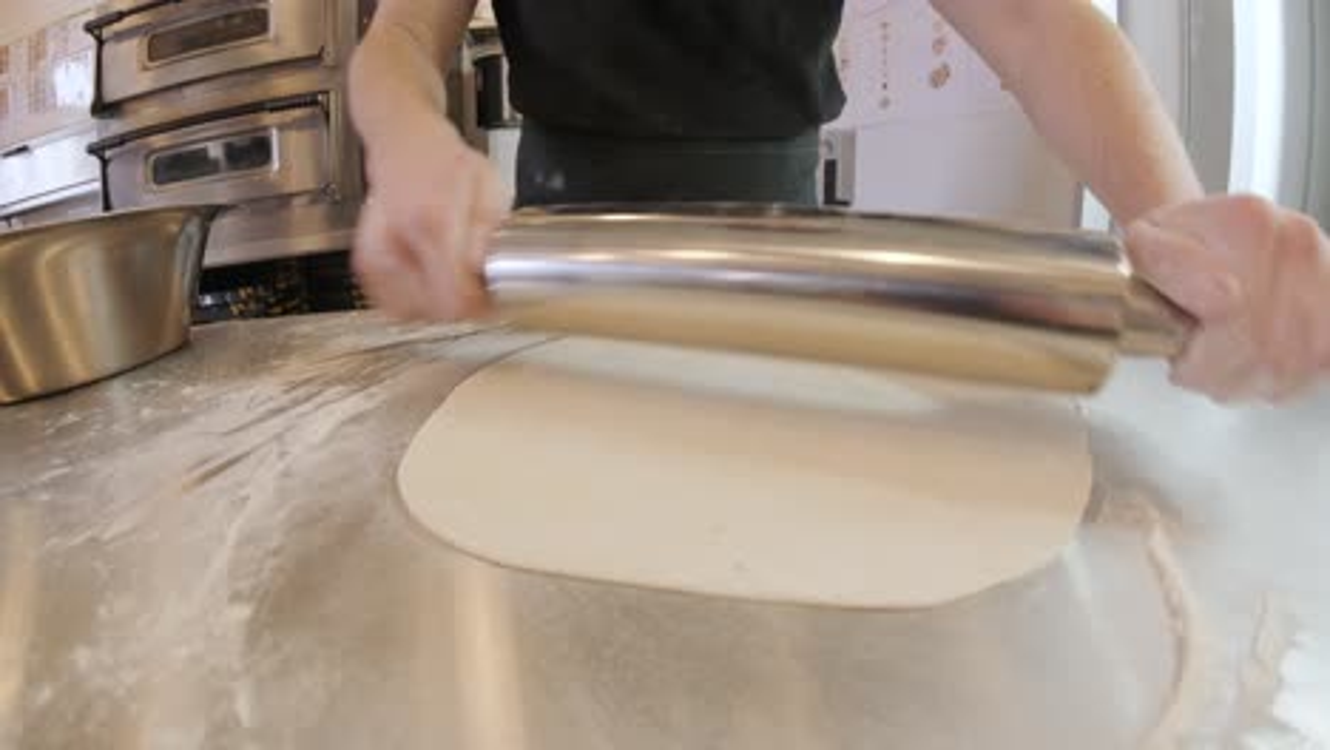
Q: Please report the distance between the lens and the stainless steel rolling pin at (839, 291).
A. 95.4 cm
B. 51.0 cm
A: B
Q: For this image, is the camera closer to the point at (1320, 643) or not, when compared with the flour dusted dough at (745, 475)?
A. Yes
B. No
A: A
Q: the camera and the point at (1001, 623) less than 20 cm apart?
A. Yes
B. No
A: B
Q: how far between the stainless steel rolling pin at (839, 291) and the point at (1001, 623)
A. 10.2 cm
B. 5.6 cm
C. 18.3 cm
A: C
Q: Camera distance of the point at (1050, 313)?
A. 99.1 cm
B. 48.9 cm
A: B
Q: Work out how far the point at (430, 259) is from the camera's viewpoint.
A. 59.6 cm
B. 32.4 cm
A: A
